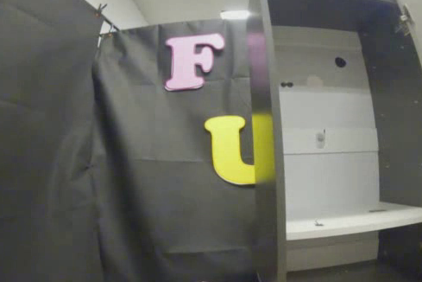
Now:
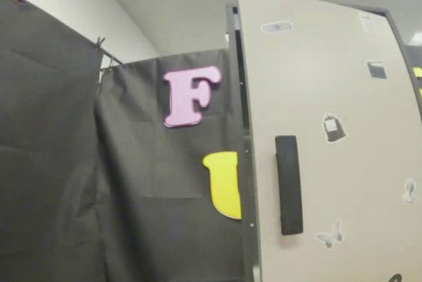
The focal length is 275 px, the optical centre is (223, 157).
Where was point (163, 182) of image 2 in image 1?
[163, 144]
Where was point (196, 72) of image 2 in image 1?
[199, 38]
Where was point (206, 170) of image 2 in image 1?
[208, 134]
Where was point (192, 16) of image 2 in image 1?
out of view
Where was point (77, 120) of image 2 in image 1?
[75, 81]
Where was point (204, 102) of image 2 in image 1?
[206, 67]
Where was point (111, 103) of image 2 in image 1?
[110, 66]
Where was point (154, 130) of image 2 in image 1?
[154, 93]
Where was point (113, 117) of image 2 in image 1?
[112, 79]
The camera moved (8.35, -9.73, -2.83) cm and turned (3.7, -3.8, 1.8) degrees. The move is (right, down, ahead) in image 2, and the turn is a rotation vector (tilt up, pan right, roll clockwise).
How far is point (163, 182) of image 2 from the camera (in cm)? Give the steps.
Same point in image 1: (163, 144)
Lens distortion: small
With the camera's turn undone = (163, 144) rotated by (-3.7, 3.8, -1.8) degrees = (182, 163)
Shift in x = 182 − 163 = 19 px
Pixels from centre = 182 − 223 = -41 px
Depth = (focal length × move right − pixels from centre × move ahead) ÷ shift = (275 × 8.35 − (-41) × (-2.83)) ÷ 19 = (2296.25 − 116.03) ÷ 19 = 2180.22 ÷ 19 = 114.7 cm
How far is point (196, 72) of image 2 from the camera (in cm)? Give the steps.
Same point in image 1: (199, 38)
Lens distortion: too large to triangulate
Estimated depth ≈ 134.8 cm
